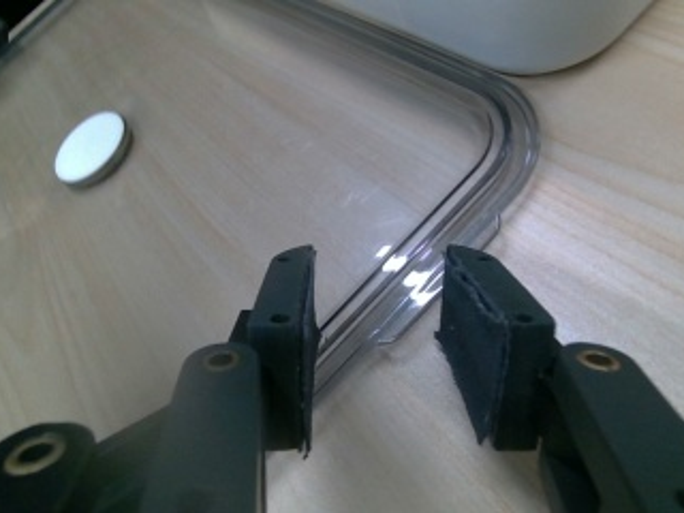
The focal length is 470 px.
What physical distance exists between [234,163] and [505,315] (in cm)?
12.1

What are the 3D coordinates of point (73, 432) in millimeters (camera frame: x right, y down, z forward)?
(-35, 23, 60)

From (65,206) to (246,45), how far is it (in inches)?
3.94

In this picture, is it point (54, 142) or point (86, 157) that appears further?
point (54, 142)

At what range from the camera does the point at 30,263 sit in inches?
7.10

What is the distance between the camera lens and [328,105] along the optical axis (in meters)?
0.158

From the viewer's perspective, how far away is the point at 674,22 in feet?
0.410

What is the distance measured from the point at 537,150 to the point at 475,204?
0.022 metres

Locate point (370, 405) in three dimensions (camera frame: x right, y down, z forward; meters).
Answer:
(0.007, 0.035, 0.110)

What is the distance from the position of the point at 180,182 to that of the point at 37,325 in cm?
7.2

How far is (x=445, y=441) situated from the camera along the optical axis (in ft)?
0.331

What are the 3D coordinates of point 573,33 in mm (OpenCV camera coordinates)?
(58, -56, 116)

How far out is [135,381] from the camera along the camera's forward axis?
13.7 cm

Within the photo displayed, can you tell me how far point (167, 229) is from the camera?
16.1cm

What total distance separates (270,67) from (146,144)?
0.059 m

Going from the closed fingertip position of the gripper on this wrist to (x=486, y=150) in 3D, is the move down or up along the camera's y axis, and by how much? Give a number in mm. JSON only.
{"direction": "up", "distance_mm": 35}

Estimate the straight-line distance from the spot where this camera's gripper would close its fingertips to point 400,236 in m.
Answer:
0.019

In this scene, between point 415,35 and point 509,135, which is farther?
point 415,35

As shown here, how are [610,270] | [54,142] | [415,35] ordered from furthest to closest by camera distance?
[54,142] > [415,35] > [610,270]

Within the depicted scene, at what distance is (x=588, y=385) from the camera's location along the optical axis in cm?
5.8

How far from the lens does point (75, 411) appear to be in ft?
0.460

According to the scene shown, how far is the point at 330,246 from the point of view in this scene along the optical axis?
133 mm

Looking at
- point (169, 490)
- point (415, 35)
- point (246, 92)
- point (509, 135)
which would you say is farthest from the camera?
point (246, 92)

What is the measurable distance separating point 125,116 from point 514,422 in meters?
0.199

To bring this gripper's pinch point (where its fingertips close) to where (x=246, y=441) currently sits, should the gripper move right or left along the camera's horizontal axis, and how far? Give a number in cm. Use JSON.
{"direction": "left", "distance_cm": 1.9}

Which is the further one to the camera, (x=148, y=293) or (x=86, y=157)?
(x=86, y=157)

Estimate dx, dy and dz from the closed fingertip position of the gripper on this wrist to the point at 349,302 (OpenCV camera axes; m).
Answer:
(-0.006, 0.006, 0.010)
